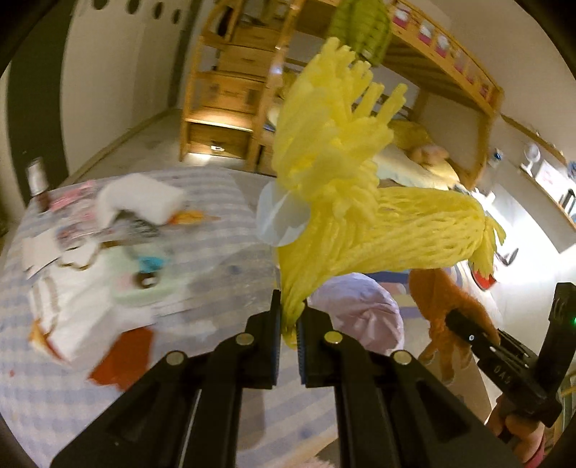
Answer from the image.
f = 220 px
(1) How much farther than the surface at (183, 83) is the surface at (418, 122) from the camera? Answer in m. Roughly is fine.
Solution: around 0.3 m
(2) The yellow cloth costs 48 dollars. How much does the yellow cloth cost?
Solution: The yellow cloth costs 48 dollars.
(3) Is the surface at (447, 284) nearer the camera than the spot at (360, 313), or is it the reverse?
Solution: the surface at (447, 284)
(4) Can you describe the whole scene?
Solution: A black gripper holds up a crumpled yellow cloth above a pale surface with a blurry pile of white, orange and other coloured items on the left. Behind it is a room with a wooden bunk bed that has drawers built into its side. Part of another black gripper shows at the right edge, near an orange-brown item.
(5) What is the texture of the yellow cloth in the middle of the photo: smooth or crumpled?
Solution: Crumpled
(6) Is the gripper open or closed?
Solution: Closed on yellow cloth
